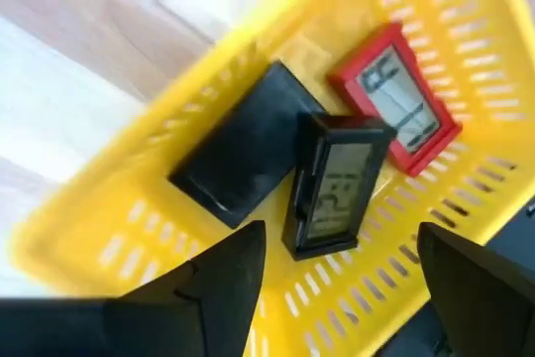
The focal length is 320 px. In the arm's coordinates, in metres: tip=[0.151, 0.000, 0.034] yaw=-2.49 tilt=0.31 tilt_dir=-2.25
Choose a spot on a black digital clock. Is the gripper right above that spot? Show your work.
Black digital clock: pixel (332, 183)
Going straight down, the gripper lands at: (319, 208)
Offset right in the image ≈ 0.006 m
Offset up in the image ≈ 0.011 m
Image right, in the arm's axes = (cos(yaw), sin(yaw)) = (cos(-2.49), sin(-2.49)) = (-0.795, -0.606)
Image up, in the arm's axes = (-sin(yaw), cos(yaw)) = (0.606, -0.795)
Move = offset right × image right + offset up × image up = 0.006 × (-0.795, -0.606) + 0.011 × (0.606, -0.795) = (0.002, -0.012) m
New position = tip + move = (0.151, 0.000) + (0.002, -0.012) = (0.153, -0.012) m
Distance to move = √(0.002² + (-0.012)²) = 0.012 m
Lined up (within 0.02 m)? 0.012 < 0.02, so yes
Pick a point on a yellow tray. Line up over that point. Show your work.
Yellow tray: pixel (471, 207)
Going straight down, the gripper lands at: (319, 208)
Offset right in the image ≈ 0.066 m
Offset up in the image ≈ -0.003 m
Image right, in the arm's axes = (cos(yaw), sin(yaw)) = (cos(-2.49), sin(-2.49)) = (-0.795, -0.606)
Image up, in the arm's axes = (-sin(yaw), cos(yaw)) = (0.606, -0.795)
Move = offset right × image right + offset up × image up = 0.066 × (-0.795, -0.606) + (-0.003) × (0.606, -0.795) = (-0.054, -0.038) m
New position = tip + move = (0.151, 0.000) + (-0.054, -0.038) = (0.097, -0.038) m
Distance to move = √((-0.054)² + (-0.038)²) = 0.066 m
Lined up to begin with (within 0.02 m)? 0.066 ≥ 0.02, so no
